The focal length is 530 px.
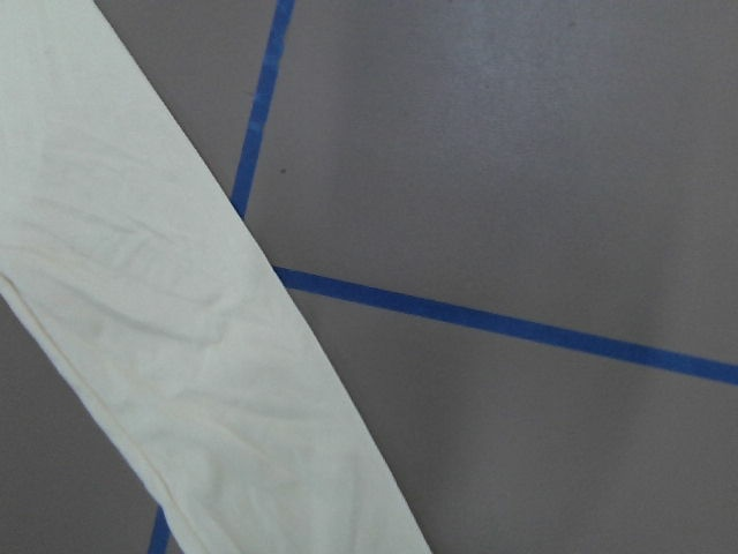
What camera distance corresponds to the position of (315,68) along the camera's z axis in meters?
0.29

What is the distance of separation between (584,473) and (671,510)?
0.05 metres

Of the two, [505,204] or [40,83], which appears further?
[40,83]

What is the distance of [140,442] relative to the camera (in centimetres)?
28.8

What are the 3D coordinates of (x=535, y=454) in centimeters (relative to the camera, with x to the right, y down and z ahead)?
(8.5, 9.2, 27.4)

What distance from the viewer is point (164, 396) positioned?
0.29m

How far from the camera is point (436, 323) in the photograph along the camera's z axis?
28.1 cm

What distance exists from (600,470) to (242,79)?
0.926ft

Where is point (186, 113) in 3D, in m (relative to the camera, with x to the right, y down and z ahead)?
(-0.103, -0.090, 0.298)

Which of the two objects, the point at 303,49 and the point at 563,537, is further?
the point at 303,49

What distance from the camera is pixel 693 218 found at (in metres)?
0.28

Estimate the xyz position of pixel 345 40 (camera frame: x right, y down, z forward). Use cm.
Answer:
(-1.4, -12.9, 29.4)

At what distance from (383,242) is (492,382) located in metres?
0.09

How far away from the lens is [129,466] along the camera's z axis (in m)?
0.29

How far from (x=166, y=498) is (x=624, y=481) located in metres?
0.24

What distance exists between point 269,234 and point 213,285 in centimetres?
4.1

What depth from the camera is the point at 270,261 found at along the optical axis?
0.29 m

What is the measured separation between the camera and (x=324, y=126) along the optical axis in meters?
0.29

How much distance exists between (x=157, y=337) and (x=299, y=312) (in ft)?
0.26

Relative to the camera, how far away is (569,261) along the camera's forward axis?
278mm
